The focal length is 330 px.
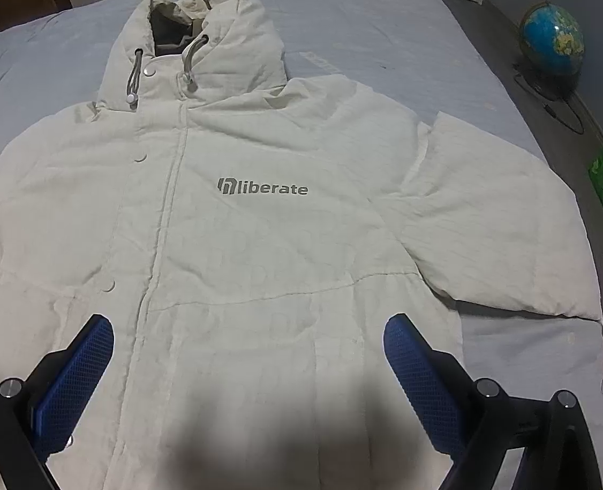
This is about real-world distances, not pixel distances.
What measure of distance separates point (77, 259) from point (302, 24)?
0.520 metres

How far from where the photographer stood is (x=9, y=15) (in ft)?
2.080

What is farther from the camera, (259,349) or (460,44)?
(460,44)

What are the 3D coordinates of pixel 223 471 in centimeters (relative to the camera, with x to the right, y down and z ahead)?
(-4.5, 15.0, 17.7)

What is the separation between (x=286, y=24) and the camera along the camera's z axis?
0.494 meters

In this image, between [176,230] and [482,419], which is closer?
[482,419]

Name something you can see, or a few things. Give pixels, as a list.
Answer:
- globe (552, 39)

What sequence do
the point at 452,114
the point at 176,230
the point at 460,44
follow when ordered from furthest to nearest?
the point at 460,44 > the point at 452,114 > the point at 176,230

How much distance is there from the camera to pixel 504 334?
9.70 inches

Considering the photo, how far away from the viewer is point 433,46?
0.471m

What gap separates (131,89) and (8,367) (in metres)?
0.297

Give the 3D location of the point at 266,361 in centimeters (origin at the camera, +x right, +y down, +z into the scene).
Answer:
(-2.1, 7.8, 21.2)

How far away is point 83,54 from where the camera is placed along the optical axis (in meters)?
0.489

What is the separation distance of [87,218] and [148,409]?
18.3 centimetres

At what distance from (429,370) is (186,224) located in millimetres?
212

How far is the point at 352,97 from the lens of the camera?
27.2 cm

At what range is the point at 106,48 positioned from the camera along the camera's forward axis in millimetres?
489

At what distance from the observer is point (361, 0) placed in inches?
22.05
